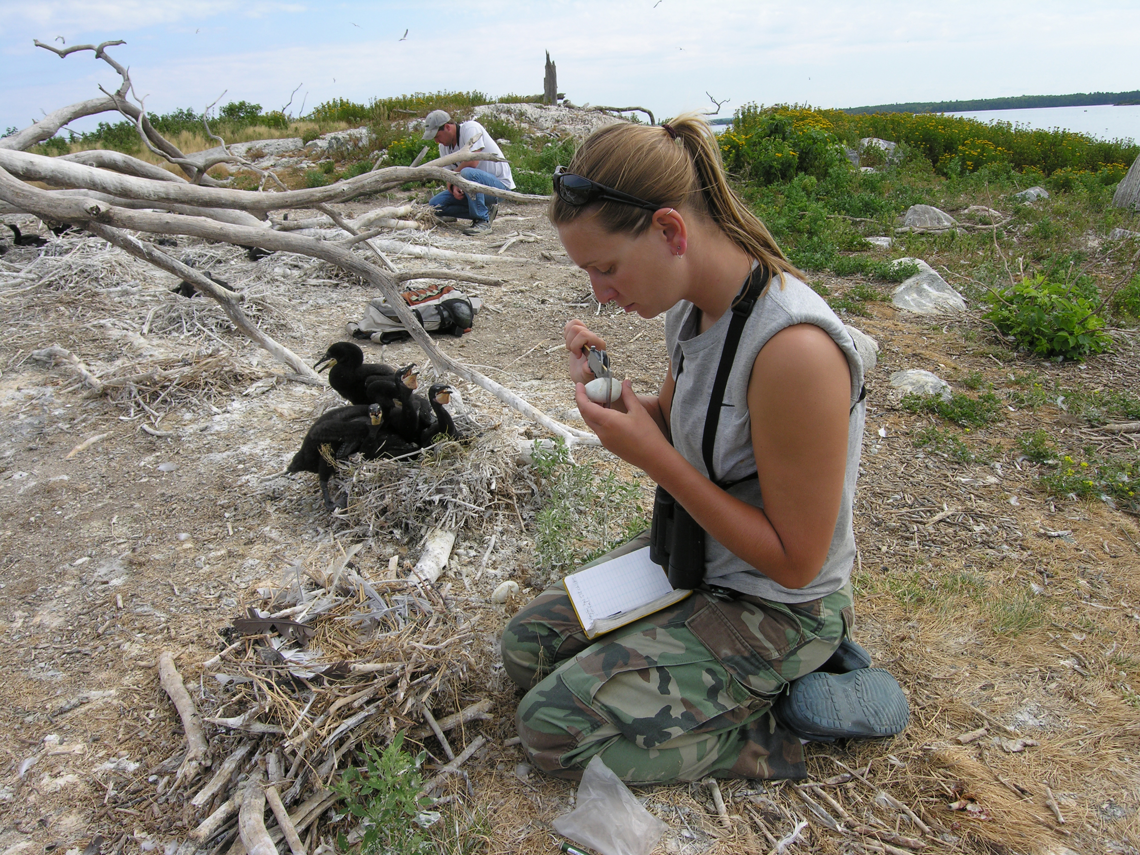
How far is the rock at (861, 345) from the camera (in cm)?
477.5
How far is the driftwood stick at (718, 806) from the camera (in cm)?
200.0
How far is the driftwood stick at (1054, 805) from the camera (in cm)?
189.8
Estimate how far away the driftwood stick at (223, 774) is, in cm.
197.9
